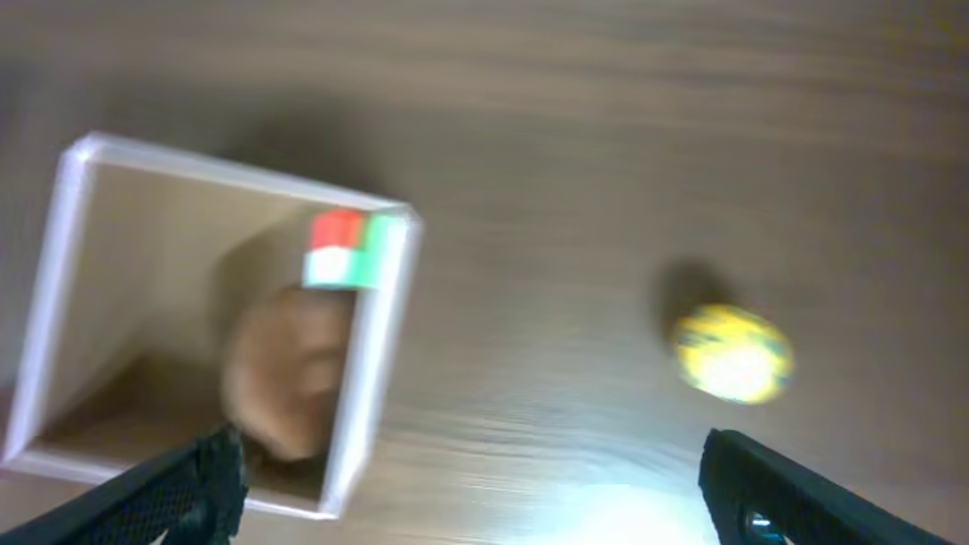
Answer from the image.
Q1. Before I do anything, I need to know how wide the brown toy is. Answer in a sentence.
A1. I'd say 7.6 centimeters.

Q2. Is the ball more than 20 centimeters wide, edge to edge? Return a boolean.
A2. False

Q3. Report the depth value at the brown toy. Answer in a sentence.
A3. That's 31.9 centimeters.

